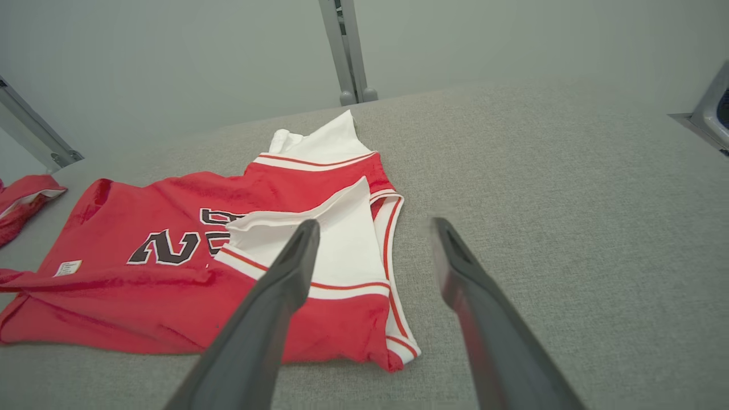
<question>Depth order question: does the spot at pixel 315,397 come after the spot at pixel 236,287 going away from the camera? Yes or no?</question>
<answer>No.</answer>
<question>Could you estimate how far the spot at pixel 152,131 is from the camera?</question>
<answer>About 90.7 cm.</answer>
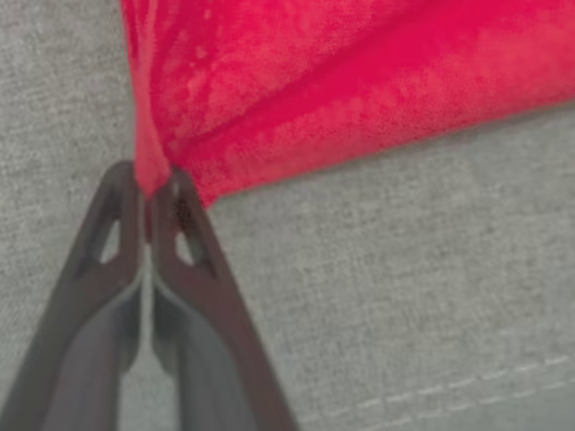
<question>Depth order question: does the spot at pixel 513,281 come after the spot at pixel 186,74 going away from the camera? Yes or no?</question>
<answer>Yes.</answer>
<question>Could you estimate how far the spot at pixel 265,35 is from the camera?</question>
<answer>About 12.0 cm.</answer>
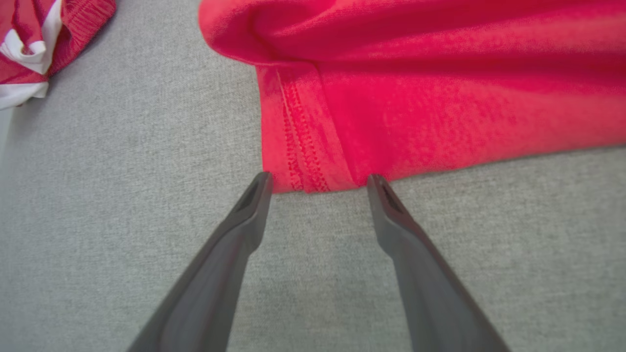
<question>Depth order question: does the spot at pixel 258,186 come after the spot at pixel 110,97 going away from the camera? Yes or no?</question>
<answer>No.</answer>
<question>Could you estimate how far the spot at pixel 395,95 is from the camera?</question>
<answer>About 10.4 cm.</answer>
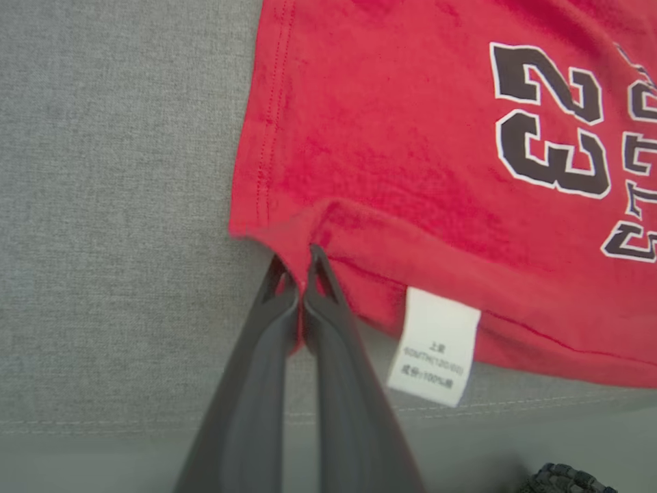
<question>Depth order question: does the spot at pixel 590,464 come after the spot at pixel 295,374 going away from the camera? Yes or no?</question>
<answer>Yes.</answer>
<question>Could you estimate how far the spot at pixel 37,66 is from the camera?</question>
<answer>About 14.4 cm.</answer>
